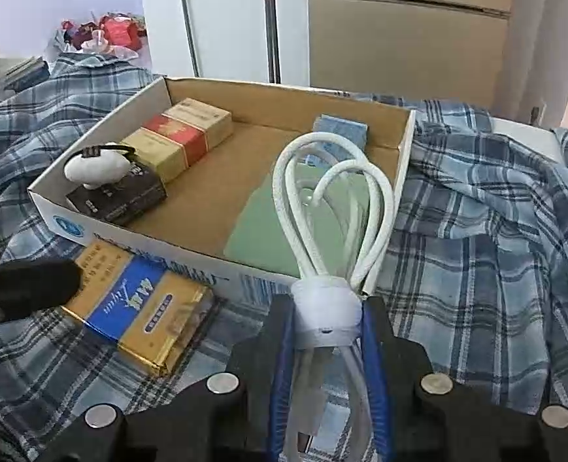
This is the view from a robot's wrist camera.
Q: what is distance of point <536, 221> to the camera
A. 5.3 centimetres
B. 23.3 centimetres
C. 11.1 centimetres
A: B.
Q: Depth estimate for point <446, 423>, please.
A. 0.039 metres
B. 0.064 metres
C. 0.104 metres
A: B.
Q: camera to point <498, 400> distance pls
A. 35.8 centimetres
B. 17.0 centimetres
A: B.
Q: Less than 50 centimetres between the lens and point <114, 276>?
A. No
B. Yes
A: B.
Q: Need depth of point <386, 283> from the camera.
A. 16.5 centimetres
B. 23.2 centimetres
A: B.
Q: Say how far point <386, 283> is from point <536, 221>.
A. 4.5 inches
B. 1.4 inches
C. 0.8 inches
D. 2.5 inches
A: A.
